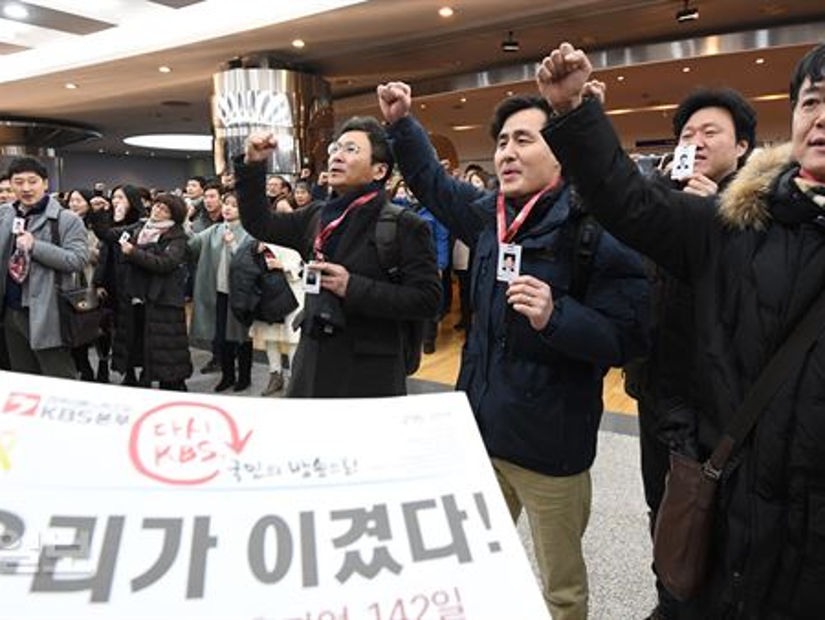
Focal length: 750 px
Input: how about the surface at column 769, row 290, is it farther than 2 ft from the camera
Yes or no?
Output: yes
Input: how about the man wearing glasses @ column 347, row 268, is it farther than 20 ft from the camera
Yes or no?
Output: no
Input: how about the backpack @ column 395, row 276, is it farther than 5 ft from the camera
Yes or no?
Output: yes
Input: how about the surface at column 46, row 514, is it farther than 1 ft from the camera
Yes or no?
Output: yes
Input: how about the surface at column 213, row 472, is it farther than 2 ft from the camera
Yes or no?
Output: yes
